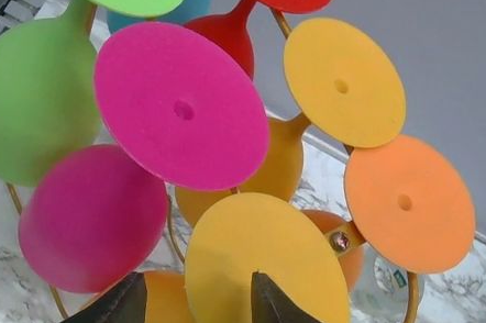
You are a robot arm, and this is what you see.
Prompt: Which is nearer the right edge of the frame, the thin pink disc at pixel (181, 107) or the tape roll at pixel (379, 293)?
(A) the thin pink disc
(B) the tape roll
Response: B

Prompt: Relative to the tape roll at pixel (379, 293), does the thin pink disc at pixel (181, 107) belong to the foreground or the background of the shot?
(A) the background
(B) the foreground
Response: B

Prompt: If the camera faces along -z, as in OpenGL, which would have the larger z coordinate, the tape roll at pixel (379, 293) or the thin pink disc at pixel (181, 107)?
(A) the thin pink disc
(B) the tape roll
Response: A

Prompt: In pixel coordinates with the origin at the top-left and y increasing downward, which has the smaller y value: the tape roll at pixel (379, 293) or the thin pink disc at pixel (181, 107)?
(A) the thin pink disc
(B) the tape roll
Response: A

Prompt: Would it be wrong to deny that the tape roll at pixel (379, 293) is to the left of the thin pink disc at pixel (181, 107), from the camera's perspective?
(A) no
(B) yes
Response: A

